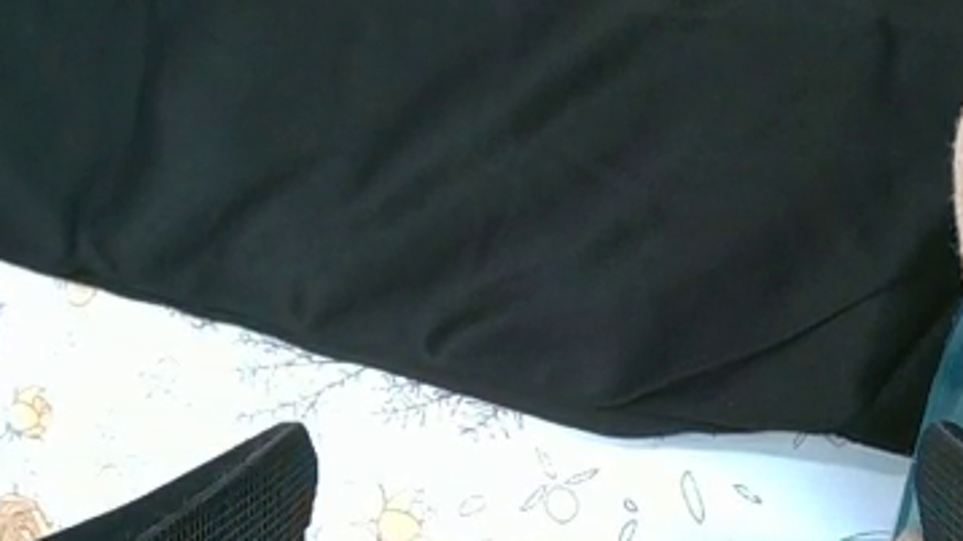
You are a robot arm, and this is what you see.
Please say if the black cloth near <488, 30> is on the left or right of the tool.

I'd say left.

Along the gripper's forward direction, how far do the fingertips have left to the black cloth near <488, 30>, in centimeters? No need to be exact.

Approximately 15 cm.

